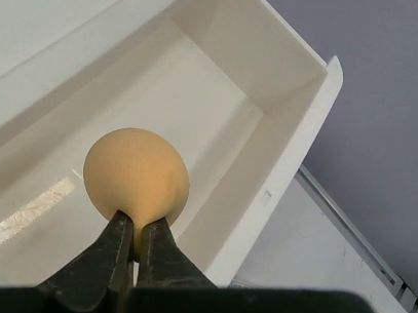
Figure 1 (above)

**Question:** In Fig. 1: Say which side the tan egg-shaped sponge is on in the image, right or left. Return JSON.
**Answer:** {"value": "left"}

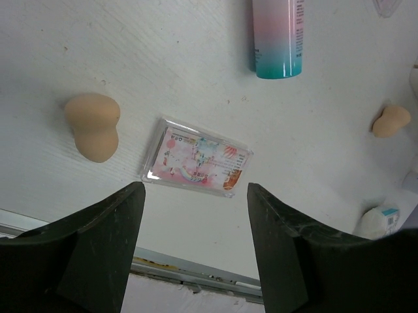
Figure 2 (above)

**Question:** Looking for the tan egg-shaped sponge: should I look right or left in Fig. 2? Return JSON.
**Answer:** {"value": "left"}

